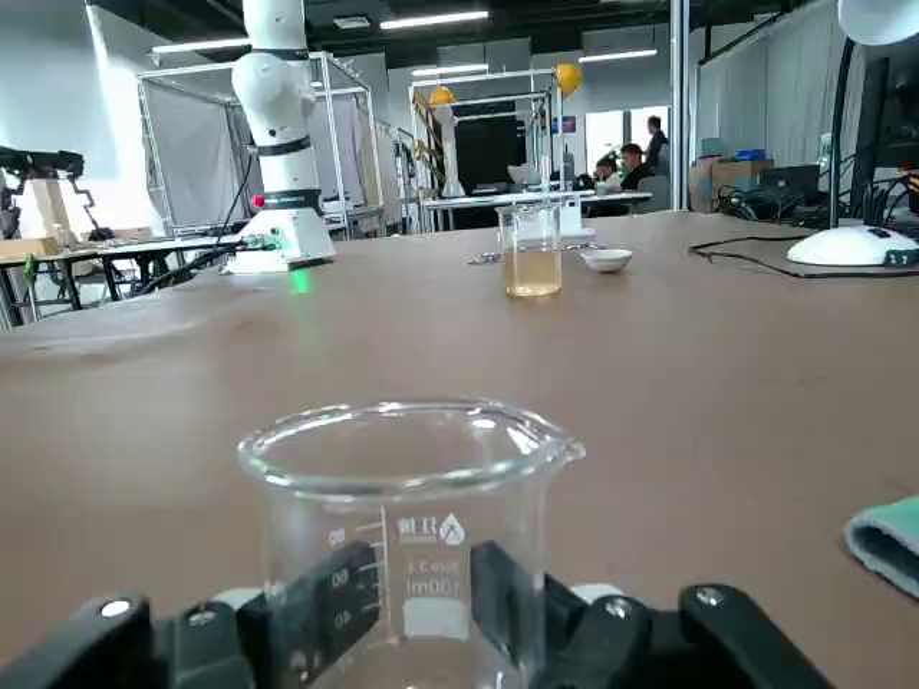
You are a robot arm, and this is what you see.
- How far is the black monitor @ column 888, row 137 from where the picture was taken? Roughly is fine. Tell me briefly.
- 1.25 metres.
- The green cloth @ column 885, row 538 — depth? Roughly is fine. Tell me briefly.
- Looks like 0.18 metres.
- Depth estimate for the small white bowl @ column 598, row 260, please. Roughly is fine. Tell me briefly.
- Around 0.73 metres.
